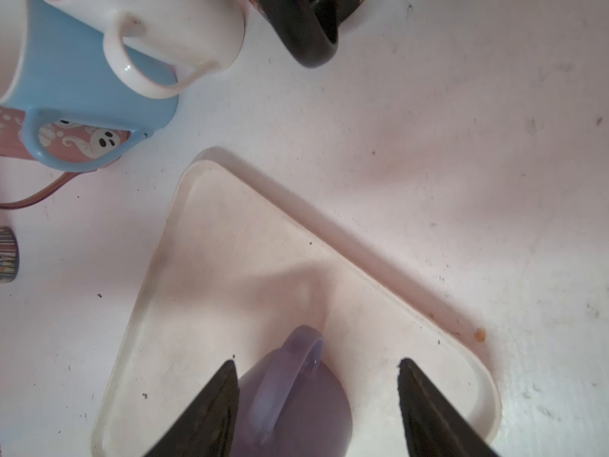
Query: Looking at this photo, what's the depth of the surface at <436, 114>?
Result: ~14.7 cm.
Query: Is the surface at <112, 313> nearer to the point the photo was taken from than the surface at <558, 294>?
Result: Nope.
Query: What is the depth value of the surface at <325, 381>?
Result: ~17.2 cm.
